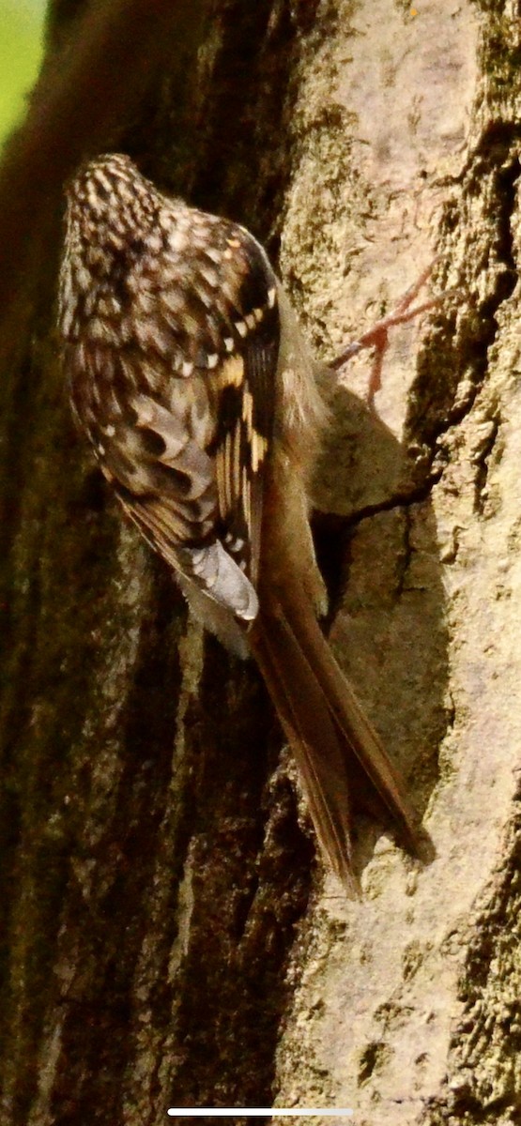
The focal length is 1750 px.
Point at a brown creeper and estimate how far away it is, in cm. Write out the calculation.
Pixel: (218, 454)
Endpoints: (105, 161), (353, 882)
Span in pixels = sqrt((353 - 105)^2 + (882 - 161)^2) = 762 px
True span: about 12.0 cm
Depth = focal length * true span / span in pixels = 1750 * 12.0 / 762 = 27.6 cm
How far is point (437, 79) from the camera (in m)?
0.269
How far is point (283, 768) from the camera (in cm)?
26.0
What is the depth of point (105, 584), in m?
0.295
